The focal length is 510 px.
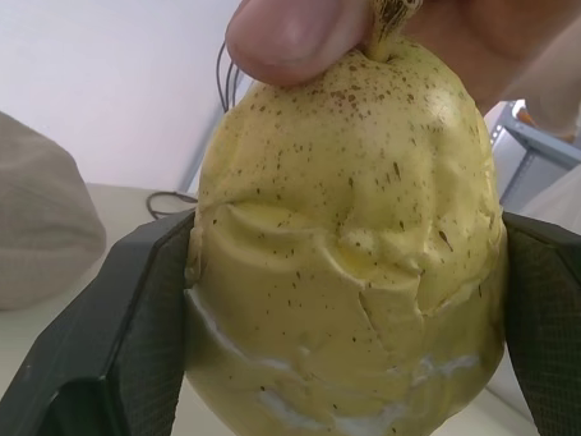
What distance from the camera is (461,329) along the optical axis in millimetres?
81

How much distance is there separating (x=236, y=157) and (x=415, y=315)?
0.037m

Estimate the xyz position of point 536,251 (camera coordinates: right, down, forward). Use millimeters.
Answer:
(40, 5, 81)

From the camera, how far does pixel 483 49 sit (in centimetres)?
12.1

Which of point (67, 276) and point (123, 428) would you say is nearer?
point (123, 428)

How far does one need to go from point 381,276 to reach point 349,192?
0.013 m

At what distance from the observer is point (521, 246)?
0.283 ft

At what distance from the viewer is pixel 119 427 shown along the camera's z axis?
0.206 feet

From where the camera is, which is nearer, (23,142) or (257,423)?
(257,423)

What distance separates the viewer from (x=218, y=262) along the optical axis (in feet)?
0.267

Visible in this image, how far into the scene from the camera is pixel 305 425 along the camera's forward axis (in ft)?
0.271

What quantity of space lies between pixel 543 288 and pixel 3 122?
526 millimetres

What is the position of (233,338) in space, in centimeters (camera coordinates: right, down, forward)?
(-0.9, 1.9, 8.2)

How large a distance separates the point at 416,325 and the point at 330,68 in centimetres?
4.2

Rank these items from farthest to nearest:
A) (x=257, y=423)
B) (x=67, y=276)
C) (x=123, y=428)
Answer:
1. (x=67, y=276)
2. (x=257, y=423)
3. (x=123, y=428)

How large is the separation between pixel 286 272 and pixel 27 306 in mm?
372

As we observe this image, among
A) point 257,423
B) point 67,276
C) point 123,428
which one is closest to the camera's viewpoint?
point 123,428

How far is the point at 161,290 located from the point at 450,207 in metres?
0.046

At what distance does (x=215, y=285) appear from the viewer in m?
0.083

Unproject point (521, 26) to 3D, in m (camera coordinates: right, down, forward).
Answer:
(0.052, -0.043, 0.111)

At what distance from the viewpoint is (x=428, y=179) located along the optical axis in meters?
0.076

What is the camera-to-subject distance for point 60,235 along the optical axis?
426 millimetres
